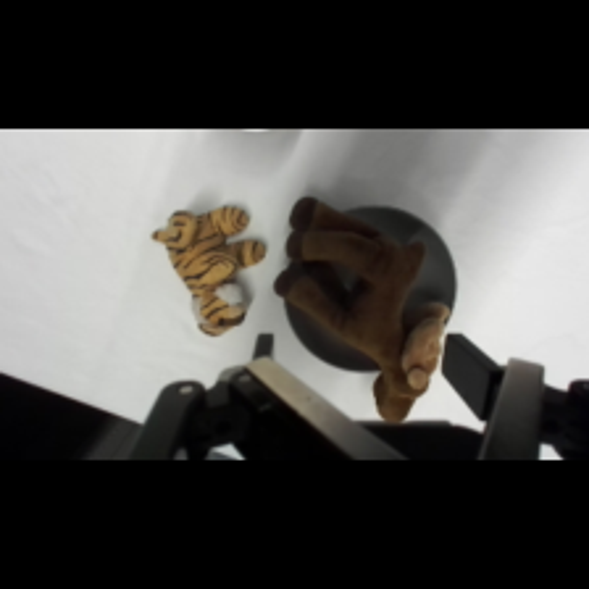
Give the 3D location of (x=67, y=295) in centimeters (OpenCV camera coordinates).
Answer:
(-27.5, -0.3, 38.2)

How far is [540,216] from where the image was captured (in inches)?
14.40

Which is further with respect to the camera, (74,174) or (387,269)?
(74,174)

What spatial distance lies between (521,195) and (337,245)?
0.878 feet

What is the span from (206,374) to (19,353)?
235 mm

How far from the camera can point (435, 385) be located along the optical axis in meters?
0.421

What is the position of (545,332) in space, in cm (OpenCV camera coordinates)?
(31.7, 4.3, 40.4)

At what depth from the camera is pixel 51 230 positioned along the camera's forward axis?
0.362 m

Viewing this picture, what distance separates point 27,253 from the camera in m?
0.369

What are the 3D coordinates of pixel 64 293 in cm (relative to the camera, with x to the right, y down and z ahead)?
(-27.7, -0.6, 38.1)

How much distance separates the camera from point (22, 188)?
1.147ft

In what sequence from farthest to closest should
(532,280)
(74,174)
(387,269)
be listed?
(532,280) → (74,174) → (387,269)

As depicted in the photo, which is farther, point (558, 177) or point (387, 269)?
point (558, 177)

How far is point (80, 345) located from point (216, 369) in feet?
0.566

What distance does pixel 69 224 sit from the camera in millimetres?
361

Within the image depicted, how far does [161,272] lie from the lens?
1.233 feet

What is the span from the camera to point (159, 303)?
386 millimetres

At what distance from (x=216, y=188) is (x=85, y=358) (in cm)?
27.4

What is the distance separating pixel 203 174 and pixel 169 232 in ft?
0.307

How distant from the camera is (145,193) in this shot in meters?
0.353

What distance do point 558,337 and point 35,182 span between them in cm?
64.8

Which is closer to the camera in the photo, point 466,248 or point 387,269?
point 387,269

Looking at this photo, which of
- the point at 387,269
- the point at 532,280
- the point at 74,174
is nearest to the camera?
the point at 387,269
